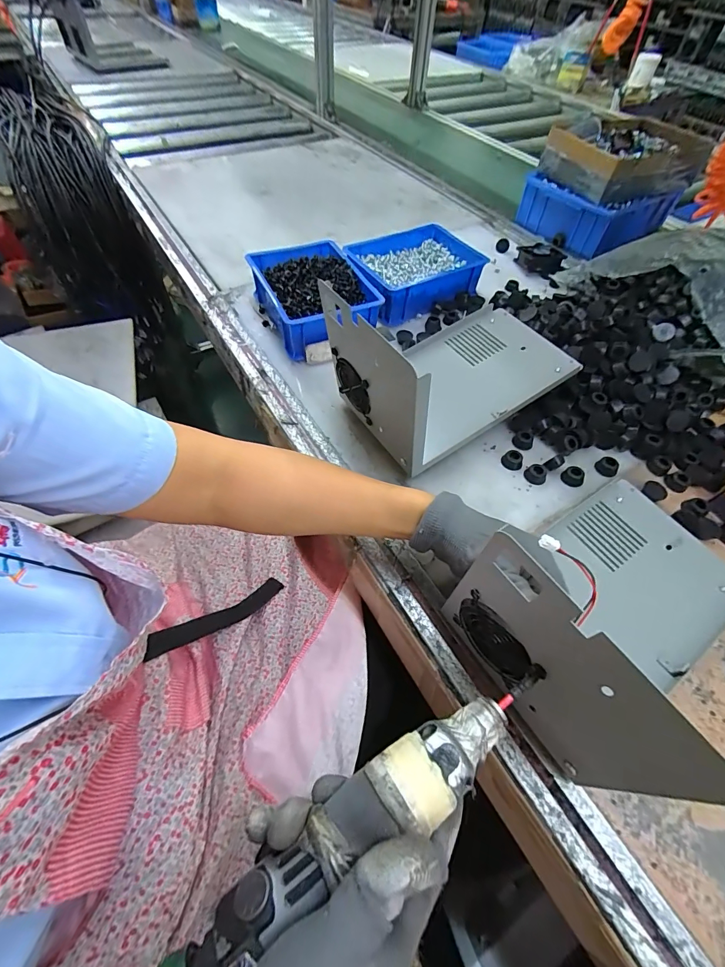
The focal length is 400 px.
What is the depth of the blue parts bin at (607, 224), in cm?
79.5
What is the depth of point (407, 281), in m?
0.618
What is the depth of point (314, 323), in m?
0.559
